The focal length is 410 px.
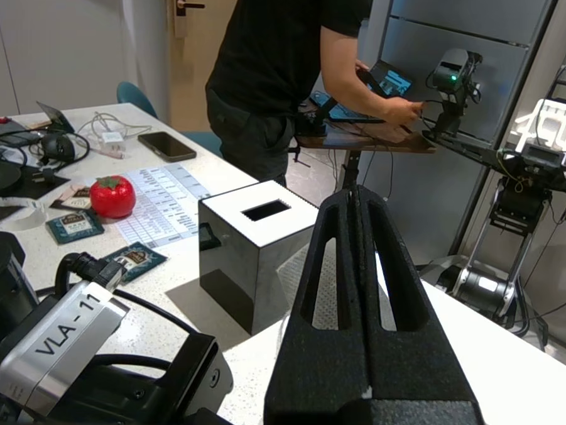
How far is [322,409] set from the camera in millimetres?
64

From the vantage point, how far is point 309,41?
45.00 inches

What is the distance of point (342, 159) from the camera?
1.800 metres

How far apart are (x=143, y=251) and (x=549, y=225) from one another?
1372 millimetres

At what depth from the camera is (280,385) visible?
0.069 metres

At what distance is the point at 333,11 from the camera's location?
1.052 meters

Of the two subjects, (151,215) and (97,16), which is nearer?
(151,215)

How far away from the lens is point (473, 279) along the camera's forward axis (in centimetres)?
123.9

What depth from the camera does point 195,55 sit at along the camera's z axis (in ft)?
7.989

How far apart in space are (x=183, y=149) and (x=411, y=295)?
1.017 metres

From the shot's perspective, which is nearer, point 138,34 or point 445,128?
point 445,128

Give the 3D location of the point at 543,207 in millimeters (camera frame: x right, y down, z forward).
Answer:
(773, -15, 1135)

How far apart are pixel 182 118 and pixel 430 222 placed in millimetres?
1659

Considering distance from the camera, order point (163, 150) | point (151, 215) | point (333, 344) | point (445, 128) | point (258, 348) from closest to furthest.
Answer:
point (333, 344) → point (258, 348) → point (151, 215) → point (163, 150) → point (445, 128)

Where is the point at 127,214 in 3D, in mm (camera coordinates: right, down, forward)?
(-296, 4, 790)

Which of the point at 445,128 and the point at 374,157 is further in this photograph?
the point at 374,157

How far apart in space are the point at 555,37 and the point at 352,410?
1.662 m

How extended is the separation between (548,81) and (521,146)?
36.0 centimetres

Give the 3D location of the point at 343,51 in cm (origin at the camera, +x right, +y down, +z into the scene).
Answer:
(16.4, -44.2, 109.4)

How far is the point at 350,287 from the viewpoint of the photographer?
88 mm

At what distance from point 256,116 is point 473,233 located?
0.972m

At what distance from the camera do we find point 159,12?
7.321 feet

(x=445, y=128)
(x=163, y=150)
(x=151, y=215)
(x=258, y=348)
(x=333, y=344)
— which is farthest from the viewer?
(x=445, y=128)
